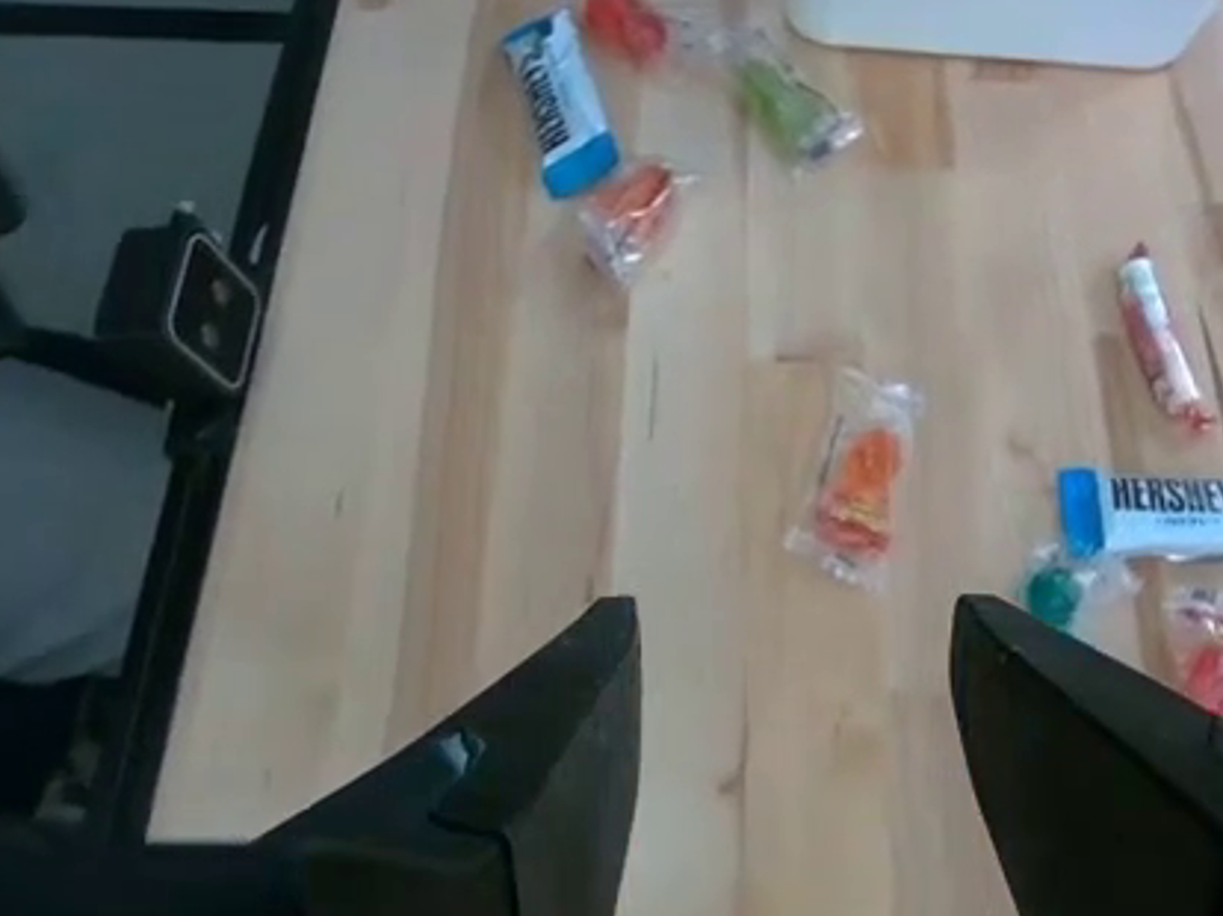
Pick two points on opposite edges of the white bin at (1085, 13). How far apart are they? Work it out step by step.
True size ≈ 17.0 cm
Edge pixels: (790, 13), (1209, 13)
Size in pixels = 1209 - 790 = 419 px
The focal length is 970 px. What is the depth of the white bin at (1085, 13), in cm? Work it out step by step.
Depth = focal length × true size / size in pixels = 970 × 17.0 / 419 = 39.4 cm
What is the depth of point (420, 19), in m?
0.431
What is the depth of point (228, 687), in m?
0.313
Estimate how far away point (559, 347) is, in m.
0.364
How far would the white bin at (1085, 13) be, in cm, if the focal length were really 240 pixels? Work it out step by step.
Depth = focal length × true size / size in pixels = 240 × 17.0 / 419 = 9.7 cm
